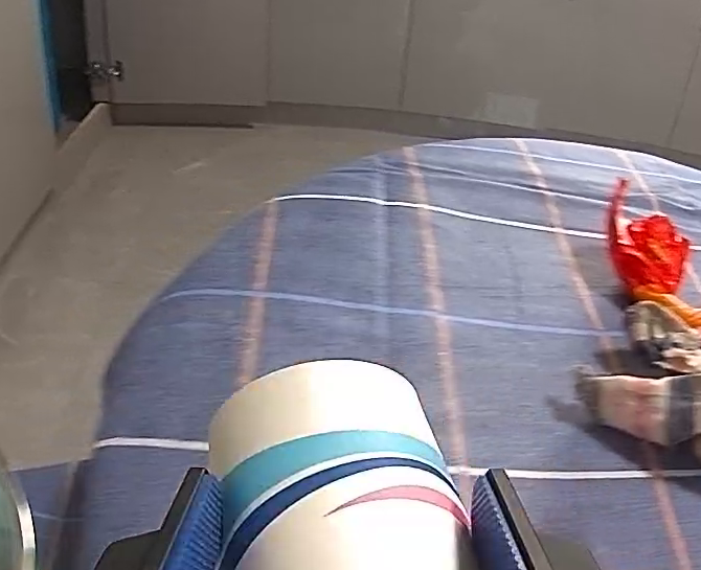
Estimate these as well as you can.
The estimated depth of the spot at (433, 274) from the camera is 34.3 cm.
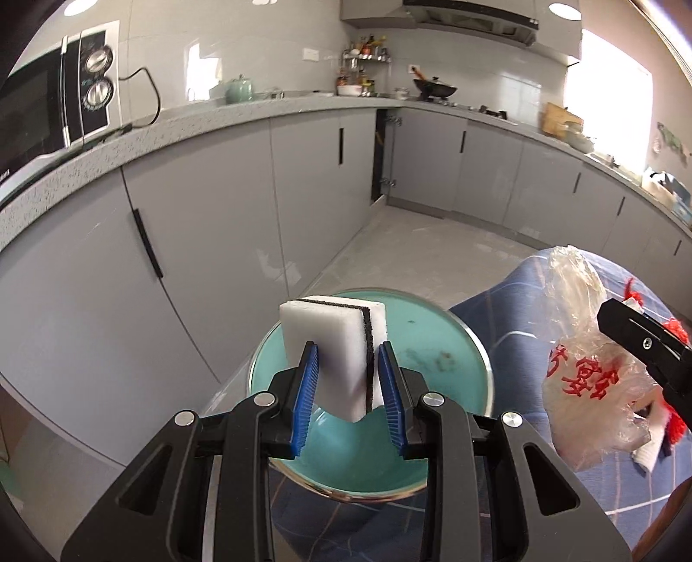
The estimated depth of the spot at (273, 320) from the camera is 90.3 cm.
